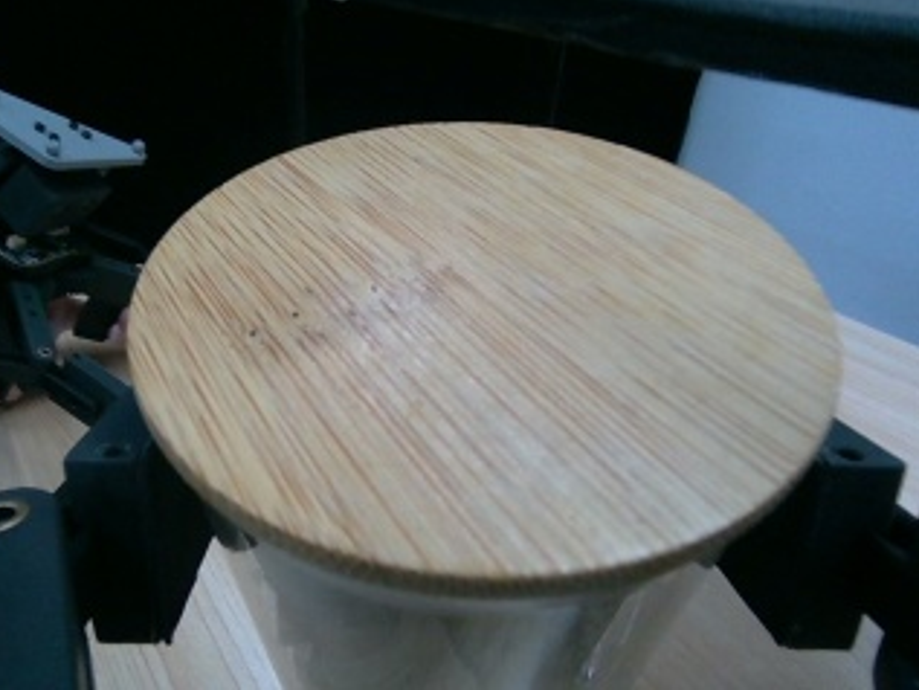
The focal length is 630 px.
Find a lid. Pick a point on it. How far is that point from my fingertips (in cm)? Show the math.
Where the fingertips would meet: pixel (439, 389), depth ≈ 11.2 cm
Lid: pixel (488, 343), depth ≈ 6.7 cm
Ahead = object depth - fingertip depth = 6.7 - 11.2 = -4.5 cm
Right of the fingertips ≈ 0.2 cm
Down from the fingertips ≈ -0.8 cm
Distance = √(ahead² + right² + down²) = √((-4.5)² + 0.2² + (-0.8)²) = 4.6 cm
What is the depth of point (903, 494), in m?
0.31
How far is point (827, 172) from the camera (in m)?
1.53
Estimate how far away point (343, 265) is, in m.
0.08
